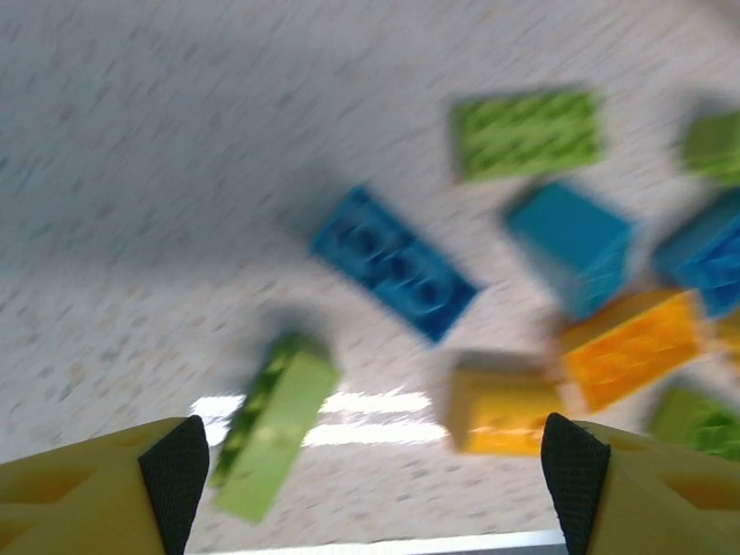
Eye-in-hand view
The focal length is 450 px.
If this photo were flipped left-to-right, would the yellow brick at (618, 352) be to the right or left of the green lego at (279, 413)?

left

A hand sweeping in sideways from the left side of the frame would come level with which one first, the yellow brick at (618, 352) or the blue lego at (363, 239)?

the blue lego

